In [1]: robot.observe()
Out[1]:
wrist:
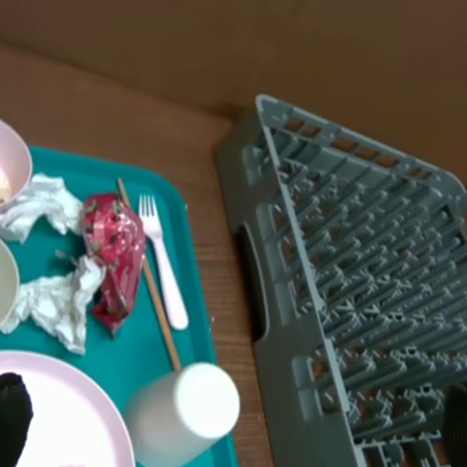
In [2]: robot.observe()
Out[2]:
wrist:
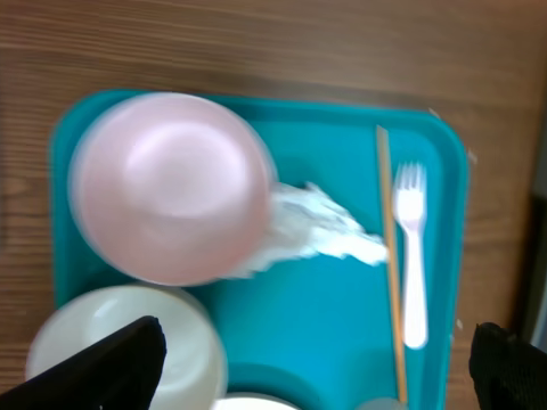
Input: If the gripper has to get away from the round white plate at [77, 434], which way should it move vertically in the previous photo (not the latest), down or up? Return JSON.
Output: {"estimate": "up"}
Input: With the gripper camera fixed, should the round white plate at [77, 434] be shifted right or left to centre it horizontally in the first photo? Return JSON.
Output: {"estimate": "right"}
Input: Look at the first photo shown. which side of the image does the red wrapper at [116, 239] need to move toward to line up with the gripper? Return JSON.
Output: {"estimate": "right"}
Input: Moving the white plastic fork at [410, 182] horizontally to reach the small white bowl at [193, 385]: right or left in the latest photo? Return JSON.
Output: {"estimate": "left"}
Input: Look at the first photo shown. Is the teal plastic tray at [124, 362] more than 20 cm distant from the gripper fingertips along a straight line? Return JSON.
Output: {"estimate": true}
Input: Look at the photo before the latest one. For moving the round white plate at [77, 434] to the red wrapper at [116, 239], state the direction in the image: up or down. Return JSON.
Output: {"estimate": "up"}
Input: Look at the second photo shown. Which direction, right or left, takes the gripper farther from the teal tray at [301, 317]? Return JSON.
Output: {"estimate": "right"}
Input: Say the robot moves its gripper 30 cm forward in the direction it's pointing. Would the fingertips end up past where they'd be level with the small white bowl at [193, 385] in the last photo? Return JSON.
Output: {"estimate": true}
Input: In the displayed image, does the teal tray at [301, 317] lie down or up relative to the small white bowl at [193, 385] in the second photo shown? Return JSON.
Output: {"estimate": "up"}
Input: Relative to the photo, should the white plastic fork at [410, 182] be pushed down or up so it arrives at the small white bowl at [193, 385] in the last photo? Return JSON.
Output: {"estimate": "down"}
